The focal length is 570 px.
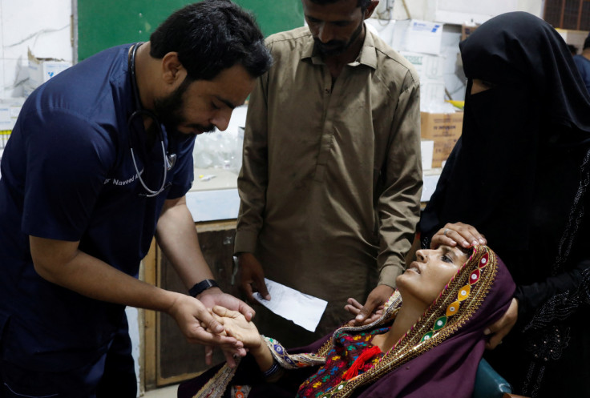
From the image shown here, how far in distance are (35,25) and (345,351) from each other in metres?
2.43

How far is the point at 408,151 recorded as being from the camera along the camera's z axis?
79.4 inches

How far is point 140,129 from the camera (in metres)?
1.44

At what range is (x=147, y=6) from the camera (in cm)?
318

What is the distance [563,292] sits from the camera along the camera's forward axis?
1630 mm

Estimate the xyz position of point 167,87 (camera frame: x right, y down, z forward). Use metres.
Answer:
(-0.31, -0.27, 1.38)

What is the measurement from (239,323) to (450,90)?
304 cm

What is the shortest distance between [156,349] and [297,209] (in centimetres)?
140

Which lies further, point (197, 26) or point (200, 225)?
point (200, 225)

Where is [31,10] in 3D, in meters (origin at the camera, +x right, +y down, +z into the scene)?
(-1.39, -1.00, 2.99)

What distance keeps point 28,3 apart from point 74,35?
0.27 metres

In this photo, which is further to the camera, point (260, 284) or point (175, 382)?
point (175, 382)

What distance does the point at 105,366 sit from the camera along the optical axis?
72.3 inches

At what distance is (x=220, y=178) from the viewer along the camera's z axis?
3070 millimetres

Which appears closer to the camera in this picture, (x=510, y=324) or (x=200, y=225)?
(x=510, y=324)

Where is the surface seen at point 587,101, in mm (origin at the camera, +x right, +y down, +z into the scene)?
(850, -285, 1646)

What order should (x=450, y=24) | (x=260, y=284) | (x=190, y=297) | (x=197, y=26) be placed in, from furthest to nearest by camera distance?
(x=450, y=24) > (x=260, y=284) > (x=190, y=297) > (x=197, y=26)

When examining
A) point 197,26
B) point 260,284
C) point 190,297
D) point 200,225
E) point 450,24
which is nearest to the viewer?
point 197,26

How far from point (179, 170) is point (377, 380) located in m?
0.86

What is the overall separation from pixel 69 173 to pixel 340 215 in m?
1.05

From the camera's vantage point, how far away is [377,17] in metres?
3.83

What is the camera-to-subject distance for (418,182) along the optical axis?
2051 millimetres

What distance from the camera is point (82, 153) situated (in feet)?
4.13
